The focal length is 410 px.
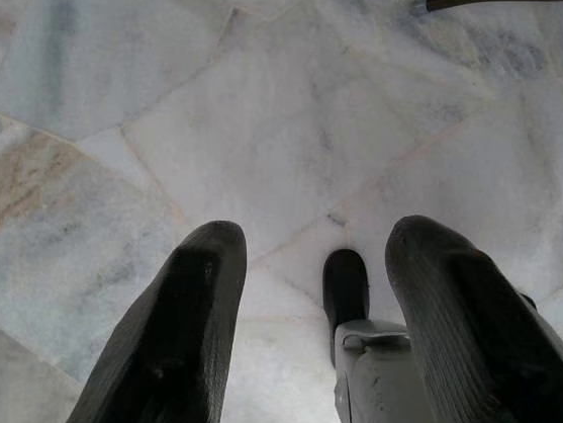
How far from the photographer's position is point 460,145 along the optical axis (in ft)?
2.239

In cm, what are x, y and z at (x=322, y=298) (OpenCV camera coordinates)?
(6.8, 14.1, 67.3)

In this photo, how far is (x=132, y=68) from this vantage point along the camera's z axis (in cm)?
71.3

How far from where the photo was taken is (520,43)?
0.687m

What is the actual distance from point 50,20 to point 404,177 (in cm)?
67.5

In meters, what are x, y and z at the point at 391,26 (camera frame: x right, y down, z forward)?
(0.188, -0.315, 0.695)

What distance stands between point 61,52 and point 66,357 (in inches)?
20.70

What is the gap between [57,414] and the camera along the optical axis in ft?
2.276

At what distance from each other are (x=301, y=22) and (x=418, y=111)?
25.1 cm

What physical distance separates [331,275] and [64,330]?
45.9 centimetres

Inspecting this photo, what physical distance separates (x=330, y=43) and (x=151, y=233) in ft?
1.455

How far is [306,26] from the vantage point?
2.299ft

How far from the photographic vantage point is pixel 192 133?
70.3 centimetres

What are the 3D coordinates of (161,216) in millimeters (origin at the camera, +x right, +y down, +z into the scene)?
(-203, 8, 700)

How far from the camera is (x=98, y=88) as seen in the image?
715 mm

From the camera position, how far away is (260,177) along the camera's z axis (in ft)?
2.277

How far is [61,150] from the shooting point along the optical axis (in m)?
0.715

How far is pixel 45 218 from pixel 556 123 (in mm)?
882
